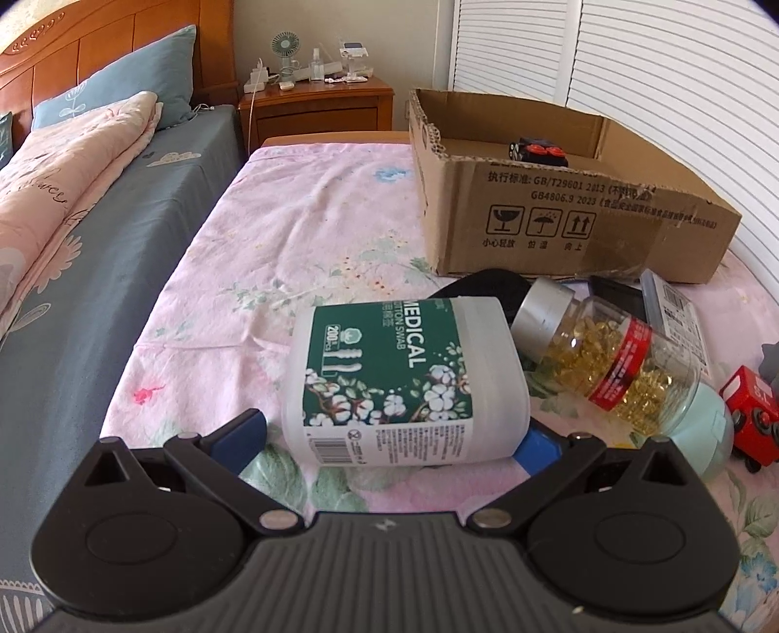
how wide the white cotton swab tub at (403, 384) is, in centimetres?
7.9 cm

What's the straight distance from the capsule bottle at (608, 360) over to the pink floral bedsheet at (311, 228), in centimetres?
20.9 cm

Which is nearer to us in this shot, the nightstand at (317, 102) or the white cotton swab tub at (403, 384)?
the white cotton swab tub

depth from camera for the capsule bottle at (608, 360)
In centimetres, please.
12.8 cm

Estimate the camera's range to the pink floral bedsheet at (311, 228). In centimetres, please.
25.3 cm

